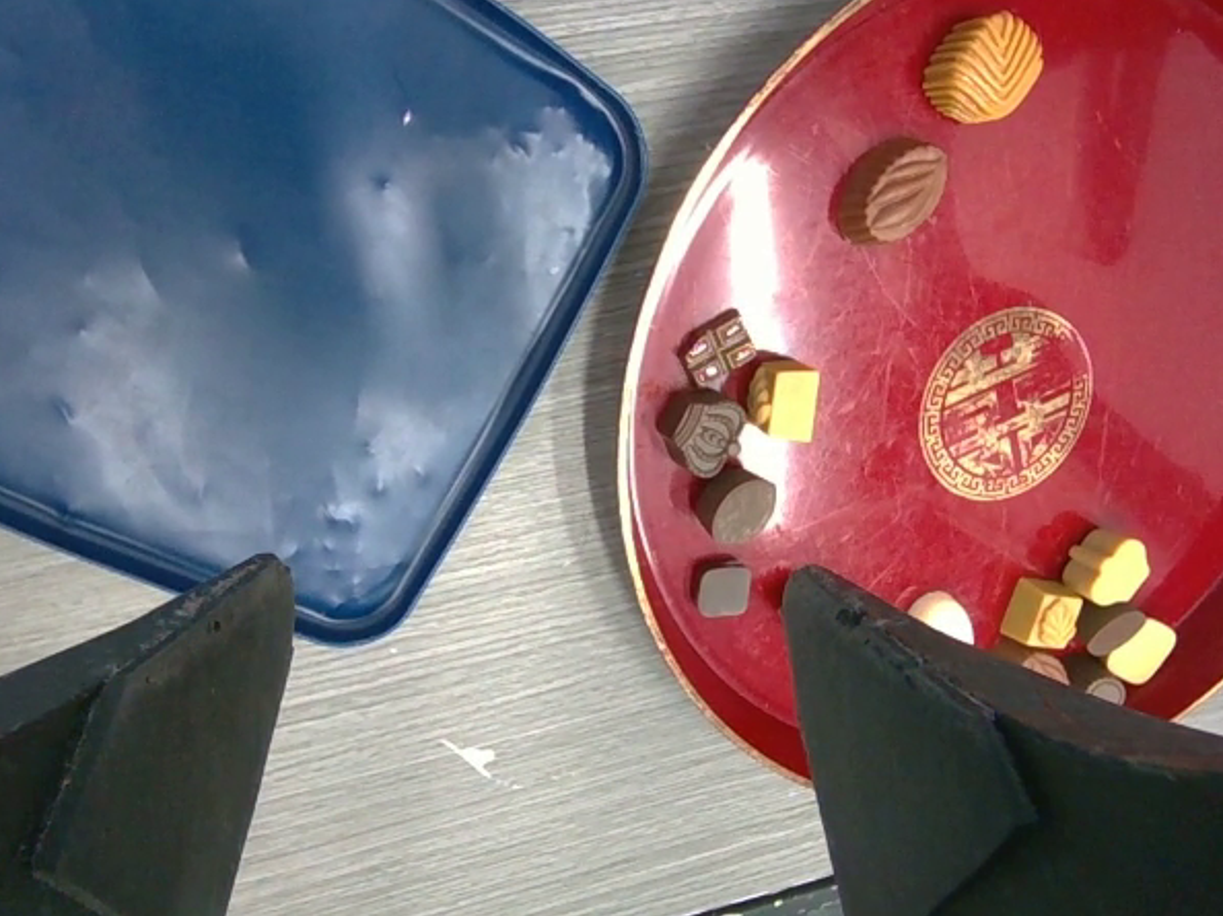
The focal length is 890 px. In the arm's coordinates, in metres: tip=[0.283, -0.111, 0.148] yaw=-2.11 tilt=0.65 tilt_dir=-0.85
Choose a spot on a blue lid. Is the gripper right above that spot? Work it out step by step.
Blue lid: pixel (206, 217)
Spot straight below the gripper: (443, 418)
Offset right in the picture ~ -0.064 m
Offset up in the picture ~ 0.060 m
Picture right, in the arm's axes = (cos(yaw), sin(yaw)) = (cos(-2.11), sin(-2.11)) = (-0.513, -0.858)
Picture up, in the arm's axes = (-sin(yaw), cos(yaw)) = (0.858, -0.513)
Move = offset right * picture right + offset up * picture up = -0.064 * (-0.513, -0.858) + 0.060 * (0.858, -0.513) = (0.084, 0.024) m
New position = tip + move = (0.283, -0.111) + (0.084, 0.024) = (0.367, -0.087) m
Length of the move = sqrt(0.084**2 + 0.024**2) = 0.087 m
Lined up (within 0.02 m)? 0.087 >= 0.02, so no
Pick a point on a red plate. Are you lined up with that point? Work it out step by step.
Red plate: pixel (1201, 153)
Spot straight below the gripper: (443, 418)
Offset right in the picture ~ 0.262 m
Offset up in the picture ~ 0.081 m
Picture right, in the arm's axes = (cos(yaw), sin(yaw)) = (cos(-2.11), sin(-2.11)) = (-0.513, -0.858)
Picture up, in the arm's axes = (-sin(yaw), cos(yaw)) = (0.858, -0.513)
Move = offset right * picture right + offset up * picture up = 0.262 * (-0.513, -0.858) + 0.081 * (0.858, -0.513) = (-0.065, -0.266) m
New position = tip + move = (0.283, -0.111) + (-0.065, -0.266) = (0.218, -0.377) m
Length of the move = sqrt((-0.065)**2 + (-0.266)**2) = 0.274 m
Lined up (within 0.02 m)? 0.274 >= 0.02, so no
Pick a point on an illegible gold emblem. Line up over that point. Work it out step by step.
Illegible gold emblem: pixel (1007, 390)
Spot straight below the gripper: (443, 418)
Offset right in the picture ~ 0.199 m
Offset up in the picture ~ 0.001 m
Picture right, in the arm's axes = (cos(yaw), sin(yaw)) = (cos(-2.11), sin(-2.11)) = (-0.513, -0.858)
Picture up, in the arm's axes = (-sin(yaw), cos(yaw)) = (0.858, -0.513)
Move = offset right * picture right + offset up * picture up = 0.199 * (-0.513, -0.858) + 0.001 * (0.858, -0.513) = (-0.101, -0.171) m
New position = tip + move = (0.283, -0.111) + (-0.101, -0.171) = (0.182, -0.282) m
Length of the move = sqrt((-0.101)**2 + (-0.171)**2) = 0.199 m
Lined up to begin with (within 0.02 m)? 0.199 >= 0.02, so no
